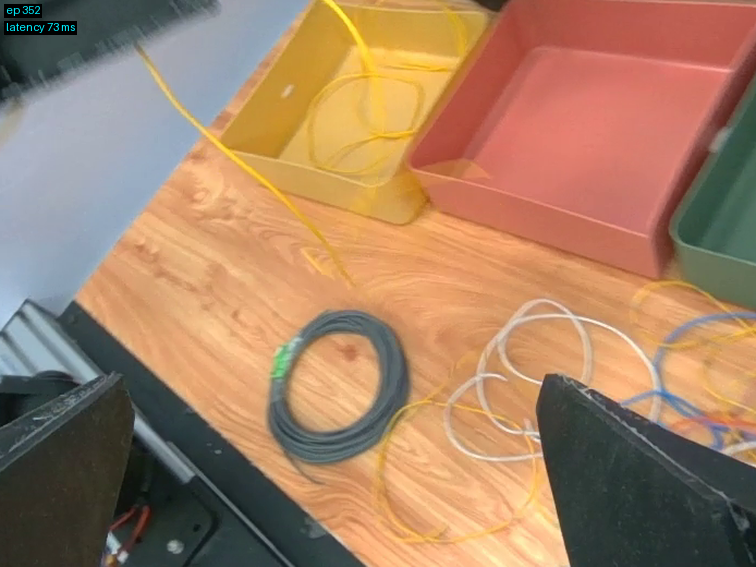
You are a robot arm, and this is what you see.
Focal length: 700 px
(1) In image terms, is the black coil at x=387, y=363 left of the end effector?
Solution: no
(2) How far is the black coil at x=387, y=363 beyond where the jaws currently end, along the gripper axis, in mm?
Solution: approx. 224 millimetres
